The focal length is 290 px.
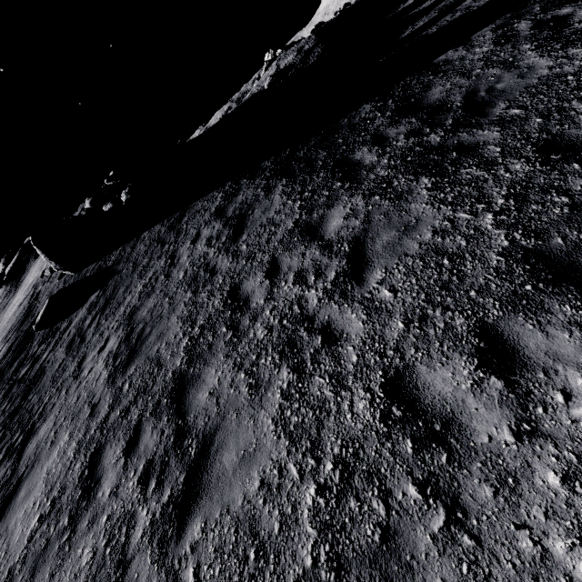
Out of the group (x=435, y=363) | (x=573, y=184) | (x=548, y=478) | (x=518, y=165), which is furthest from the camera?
(x=518, y=165)

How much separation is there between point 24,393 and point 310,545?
460 inches

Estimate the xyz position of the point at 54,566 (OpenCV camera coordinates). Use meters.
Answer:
(-3.69, 4.29, 4.53)

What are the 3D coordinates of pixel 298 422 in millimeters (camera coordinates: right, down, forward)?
(98, 1673, 3705)

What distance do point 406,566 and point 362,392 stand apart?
151 centimetres

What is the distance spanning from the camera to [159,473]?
4.49 meters

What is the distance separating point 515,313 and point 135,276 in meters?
10.6

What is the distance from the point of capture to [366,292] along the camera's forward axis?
435 cm

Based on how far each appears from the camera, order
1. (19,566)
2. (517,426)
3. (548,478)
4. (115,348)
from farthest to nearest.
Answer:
1. (115,348)
2. (19,566)
3. (517,426)
4. (548,478)

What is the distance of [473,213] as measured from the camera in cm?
417

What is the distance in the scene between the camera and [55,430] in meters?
7.09

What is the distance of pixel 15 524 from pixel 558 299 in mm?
9707

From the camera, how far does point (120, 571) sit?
150 inches

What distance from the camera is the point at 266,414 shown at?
405cm

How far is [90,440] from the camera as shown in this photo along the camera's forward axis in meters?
5.95

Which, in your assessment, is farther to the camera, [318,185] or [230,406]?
[318,185]

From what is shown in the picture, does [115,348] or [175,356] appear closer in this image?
[175,356]

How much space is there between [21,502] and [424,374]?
27.7 ft

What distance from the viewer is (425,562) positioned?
2.33 metres

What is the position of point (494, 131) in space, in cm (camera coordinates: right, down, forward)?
(349, -274, 500)

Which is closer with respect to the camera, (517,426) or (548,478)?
(548,478)

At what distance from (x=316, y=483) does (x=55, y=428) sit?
24.3 ft

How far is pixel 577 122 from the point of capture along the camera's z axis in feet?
13.7
